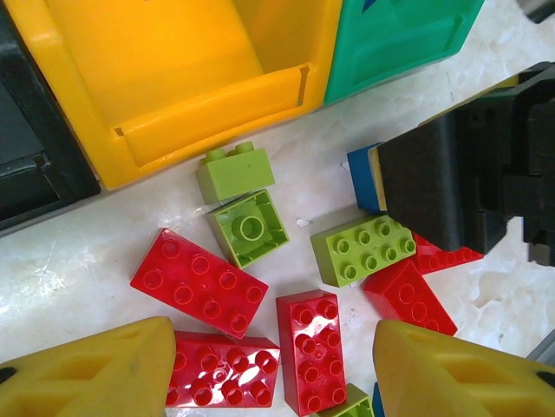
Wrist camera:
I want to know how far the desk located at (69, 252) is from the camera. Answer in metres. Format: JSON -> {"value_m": 0.166}
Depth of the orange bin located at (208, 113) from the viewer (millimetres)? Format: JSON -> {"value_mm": 153}
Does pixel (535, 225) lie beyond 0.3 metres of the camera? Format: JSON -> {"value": false}
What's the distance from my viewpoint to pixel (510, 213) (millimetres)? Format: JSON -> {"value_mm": 121}
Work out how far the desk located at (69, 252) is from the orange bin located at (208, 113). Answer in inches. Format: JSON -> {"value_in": 3.8}
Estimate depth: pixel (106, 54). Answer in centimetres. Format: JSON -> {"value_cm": 17.3}
